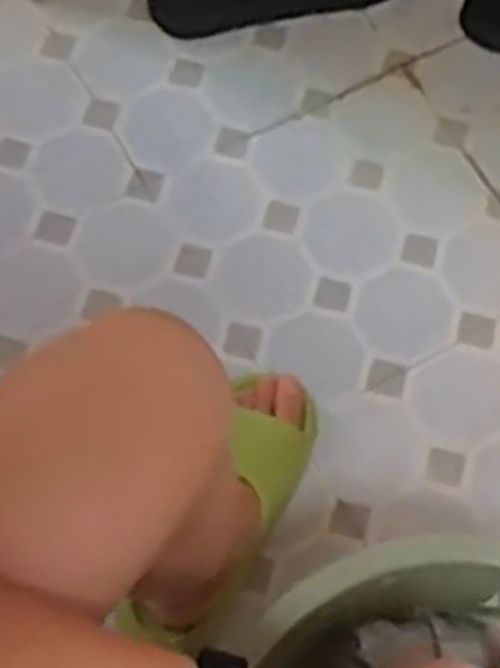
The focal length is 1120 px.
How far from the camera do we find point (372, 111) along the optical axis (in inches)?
44.83

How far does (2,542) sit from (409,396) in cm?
61.4

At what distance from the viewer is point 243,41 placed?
1175 mm

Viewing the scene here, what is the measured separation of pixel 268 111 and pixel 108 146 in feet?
0.53

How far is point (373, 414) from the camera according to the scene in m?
1.01

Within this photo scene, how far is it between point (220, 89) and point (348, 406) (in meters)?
0.36

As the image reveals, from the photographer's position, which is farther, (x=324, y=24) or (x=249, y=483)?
(x=324, y=24)

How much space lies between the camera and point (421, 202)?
3.585ft

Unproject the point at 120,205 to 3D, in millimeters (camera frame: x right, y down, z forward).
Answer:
(-125, -123, 1104)

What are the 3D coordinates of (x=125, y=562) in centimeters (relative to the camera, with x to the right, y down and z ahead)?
(-5.3, 9.8, 47.3)

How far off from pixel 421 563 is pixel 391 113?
0.59m

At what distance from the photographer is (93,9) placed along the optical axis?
1.19m

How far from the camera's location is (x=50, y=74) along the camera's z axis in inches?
45.42

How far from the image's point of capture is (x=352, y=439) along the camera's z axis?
1004mm

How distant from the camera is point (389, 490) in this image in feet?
3.22

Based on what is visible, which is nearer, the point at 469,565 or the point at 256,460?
the point at 469,565

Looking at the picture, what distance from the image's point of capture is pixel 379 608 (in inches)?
28.33

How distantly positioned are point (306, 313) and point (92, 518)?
0.61 meters

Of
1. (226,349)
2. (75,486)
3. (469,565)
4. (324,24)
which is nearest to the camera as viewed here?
(75,486)

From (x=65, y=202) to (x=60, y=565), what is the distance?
689mm

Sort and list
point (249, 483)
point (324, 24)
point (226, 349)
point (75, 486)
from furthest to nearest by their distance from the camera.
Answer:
point (324, 24) → point (226, 349) → point (249, 483) → point (75, 486)

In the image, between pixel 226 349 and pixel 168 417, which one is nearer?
pixel 168 417

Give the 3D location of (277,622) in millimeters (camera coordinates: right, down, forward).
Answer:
(16, 171, 651)
